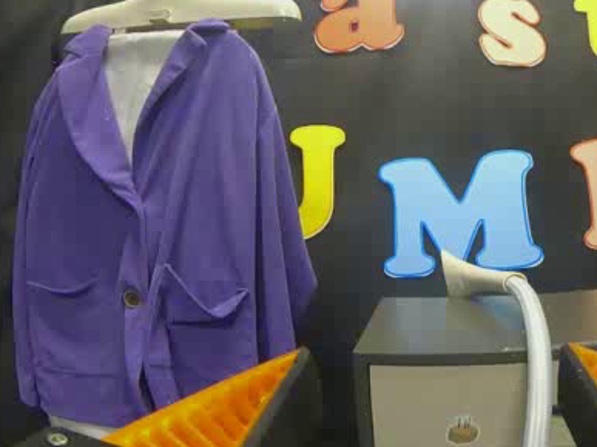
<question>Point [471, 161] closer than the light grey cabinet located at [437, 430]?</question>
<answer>no</answer>
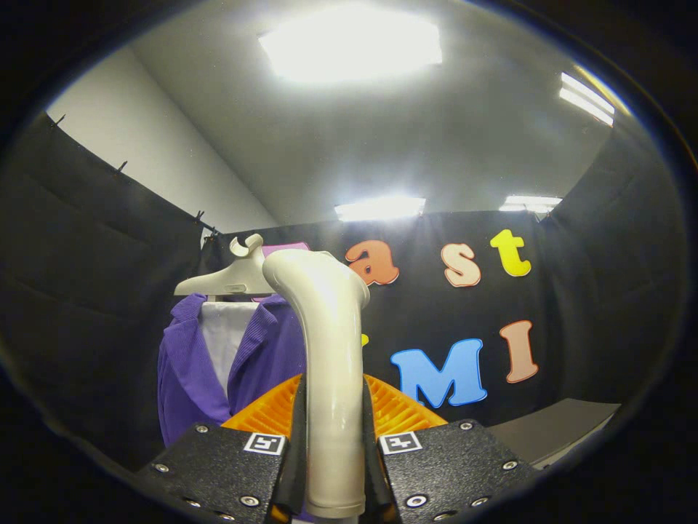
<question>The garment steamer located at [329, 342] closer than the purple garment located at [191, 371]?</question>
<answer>yes</answer>
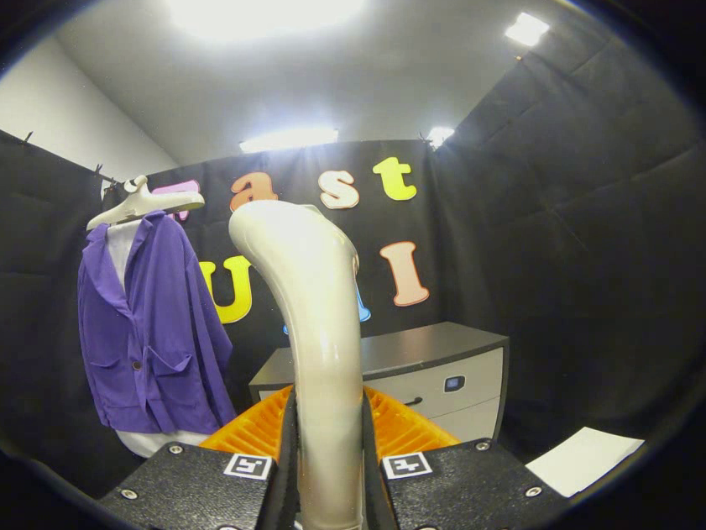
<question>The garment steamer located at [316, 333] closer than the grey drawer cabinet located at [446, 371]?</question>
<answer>yes</answer>
